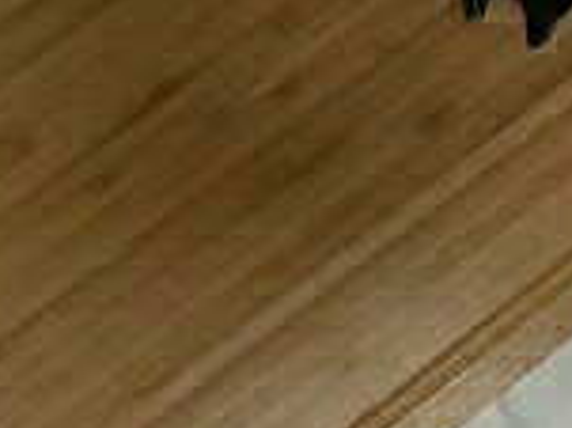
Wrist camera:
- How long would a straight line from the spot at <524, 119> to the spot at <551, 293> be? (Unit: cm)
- Around 6.8 cm.
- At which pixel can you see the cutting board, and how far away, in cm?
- <225, 251>, 44.9 cm
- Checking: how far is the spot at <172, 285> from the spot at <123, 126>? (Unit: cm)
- Around 6.6 cm.
